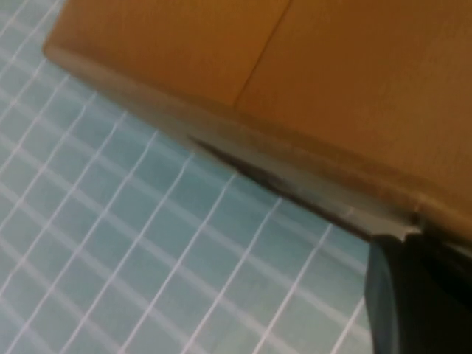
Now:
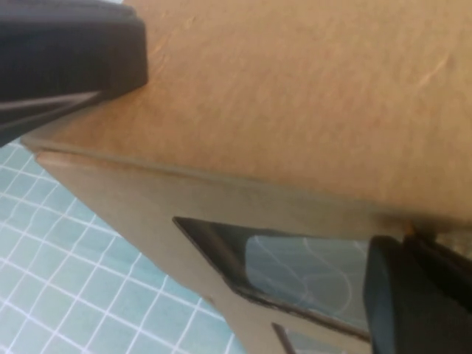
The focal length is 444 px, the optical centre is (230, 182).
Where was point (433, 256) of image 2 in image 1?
on the gripper
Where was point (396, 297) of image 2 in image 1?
on the gripper
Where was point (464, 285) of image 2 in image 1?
on the gripper
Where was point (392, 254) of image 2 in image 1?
on the gripper
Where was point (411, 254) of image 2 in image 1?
on the gripper
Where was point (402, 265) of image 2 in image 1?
on the gripper
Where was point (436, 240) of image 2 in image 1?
on the gripper
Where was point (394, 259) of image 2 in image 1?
on the gripper
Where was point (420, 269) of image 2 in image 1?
on the gripper
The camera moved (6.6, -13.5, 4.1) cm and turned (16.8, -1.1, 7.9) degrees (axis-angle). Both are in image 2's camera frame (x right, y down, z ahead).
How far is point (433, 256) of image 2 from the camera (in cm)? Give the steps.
Same point in image 1: it moves with the camera, so can't triangulate
Estimated depth ≈ 9.5 cm
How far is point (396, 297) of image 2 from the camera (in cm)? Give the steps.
Same point in image 1: it moves with the camera, so can't triangulate
Estimated depth ≈ 7.3 cm
